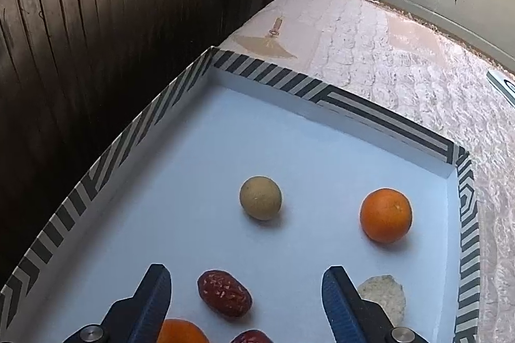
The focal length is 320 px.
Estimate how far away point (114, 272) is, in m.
0.162
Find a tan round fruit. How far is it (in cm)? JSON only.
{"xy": [259, 193], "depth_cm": 17.7}
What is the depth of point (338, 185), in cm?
21.5
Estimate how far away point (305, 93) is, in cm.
23.5
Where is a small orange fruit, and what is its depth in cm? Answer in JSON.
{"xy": [386, 210], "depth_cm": 17.5}
